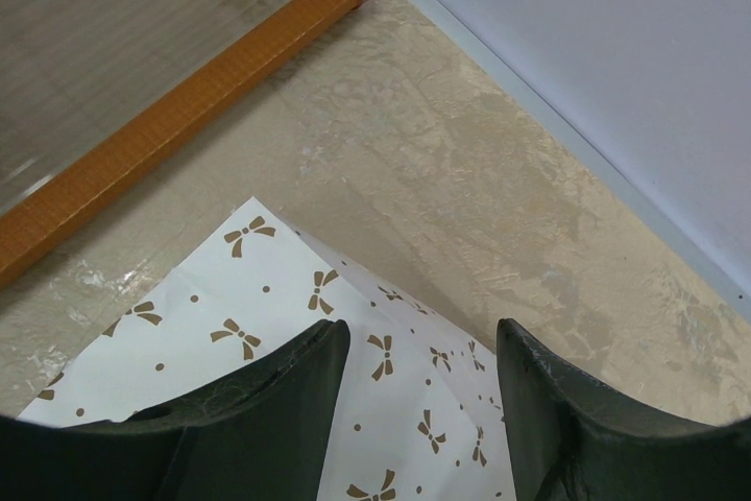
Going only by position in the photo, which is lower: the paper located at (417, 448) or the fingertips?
The paper located at (417, 448) is lower in the photo.
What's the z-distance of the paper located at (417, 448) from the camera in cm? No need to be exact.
It's roughly 17 centimetres from the lens.
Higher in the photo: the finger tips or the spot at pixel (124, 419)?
The finger tips are higher in the photo.
